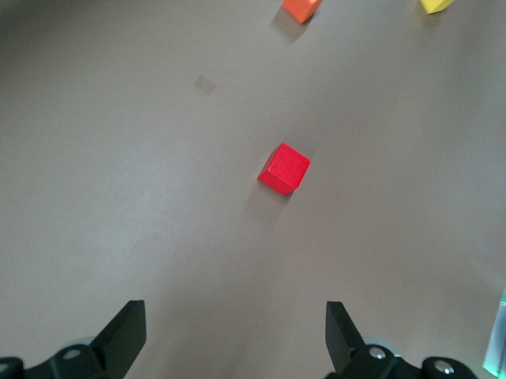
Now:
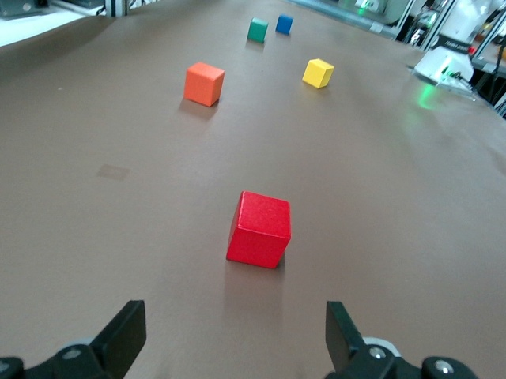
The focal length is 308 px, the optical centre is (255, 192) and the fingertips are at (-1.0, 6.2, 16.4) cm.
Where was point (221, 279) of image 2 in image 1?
[249, 190]
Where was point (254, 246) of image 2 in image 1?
[274, 182]
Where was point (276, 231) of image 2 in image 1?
[290, 181]
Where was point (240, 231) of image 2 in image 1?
[268, 172]
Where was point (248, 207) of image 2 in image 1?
[281, 157]
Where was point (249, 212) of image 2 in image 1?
[279, 161]
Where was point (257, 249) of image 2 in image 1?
[276, 183]
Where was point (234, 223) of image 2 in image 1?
[268, 163]
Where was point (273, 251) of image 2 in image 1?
[285, 189]
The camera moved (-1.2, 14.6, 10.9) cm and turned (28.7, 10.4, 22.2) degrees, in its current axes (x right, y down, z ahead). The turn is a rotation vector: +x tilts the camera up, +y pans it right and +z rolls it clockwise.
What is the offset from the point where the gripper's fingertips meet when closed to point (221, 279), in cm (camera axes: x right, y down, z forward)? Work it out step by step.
Match in image 1: (249, 190)
Lens distortion: small
Corrected for the turn = (249, 190) rotated by (-28.7, -10.4, -22.2) degrees = (221, 371)
Shift in y = 371 - 279 = 92 px
Pixels from centre = 371 - 192 = 179 px
Depth = (focal length * move down - pixels from centre * move ahead) / shift = (308 * 14.6 - 179 * 10.9) / 92 = (4496.8 - 1951.1) / 92 = 2545.7 / 92 = 27.7 cm
Right of the camera = (x - centre x) * depth / focal length = (221 - 255) * 27.7 / 308 = -3.1 cm
Down from the camera = (y - centre y) * depth / focal length = (279 - 192) * 27.7 / 308 = 7.8 cm
Offset = (right, down, depth) - fingertips = (-3.1, 7.8, 27.7) - (-1.0, 6.2, 16.4) = (-2.1, 1.6, 11.3) cm
Is that point where the fingertips would close? no
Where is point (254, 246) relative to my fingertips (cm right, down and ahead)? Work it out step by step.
Match in image 1: (274, 182)
Lens distortion: small
Corrected for the turn = (274, 182) rotated by (-28.7, -10.4, -22.2) degrees = (244, 348)
Shift in y = 348 - 246 = 102 px
Pixels from centre = 348 - 192 = 156 px
Depth = (focal length * move down - pixels from centre * move ahead) / shift = (308 * 14.6 - 156 * 10.9) / 102 = (4496.8 - 1700.4) / 102 = 2796.4 / 102 = 27.4 cm
Right of the camera = (x - centre x) * depth / focal length = (254 - 255) * 27.4 / 308 = -0.1 cm
Down from the camera = (y - centre y) * depth / focal length = (246 - 192) * 27.4 / 308 = 4.8 cm
Offset = (right, down, depth) - fingertips = (-0.1, 4.8, 27.4) - (-1.0, 6.2, 16.4) = (0.9, -1.4, 11.0) cm
Is that point where the fingertips would close? no
